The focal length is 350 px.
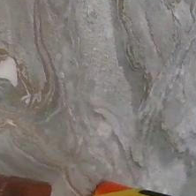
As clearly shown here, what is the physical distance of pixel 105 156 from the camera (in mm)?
348

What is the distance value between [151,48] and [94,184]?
16.5 centimetres

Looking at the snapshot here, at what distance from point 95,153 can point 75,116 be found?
0.161 feet

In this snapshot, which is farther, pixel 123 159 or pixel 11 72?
pixel 123 159

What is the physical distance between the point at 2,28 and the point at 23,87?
4.6cm

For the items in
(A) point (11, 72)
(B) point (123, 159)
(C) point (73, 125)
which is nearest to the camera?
(A) point (11, 72)

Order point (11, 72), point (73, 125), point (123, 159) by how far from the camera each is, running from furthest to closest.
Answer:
1. point (123, 159)
2. point (73, 125)
3. point (11, 72)

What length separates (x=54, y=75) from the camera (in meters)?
0.28

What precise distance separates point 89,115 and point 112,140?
0.162ft

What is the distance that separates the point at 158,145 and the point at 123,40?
0.15m

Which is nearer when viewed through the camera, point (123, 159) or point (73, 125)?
point (73, 125)

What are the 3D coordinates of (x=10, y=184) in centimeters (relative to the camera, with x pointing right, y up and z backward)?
(-5.8, -5.7, -22.1)

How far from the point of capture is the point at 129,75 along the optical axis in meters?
0.37

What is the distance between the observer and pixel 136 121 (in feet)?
1.28

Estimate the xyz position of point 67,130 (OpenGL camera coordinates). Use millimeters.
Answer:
(-27, -28, -298)

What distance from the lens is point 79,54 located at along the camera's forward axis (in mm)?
302

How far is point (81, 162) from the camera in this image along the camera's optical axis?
318 mm

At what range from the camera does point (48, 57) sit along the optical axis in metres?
0.27

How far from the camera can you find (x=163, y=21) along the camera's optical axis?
0.42m

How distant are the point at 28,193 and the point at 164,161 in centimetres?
25.6

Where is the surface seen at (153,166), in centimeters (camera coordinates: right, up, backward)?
(6.5, -8.3, -43.2)

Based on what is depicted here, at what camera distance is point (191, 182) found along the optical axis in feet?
0.55
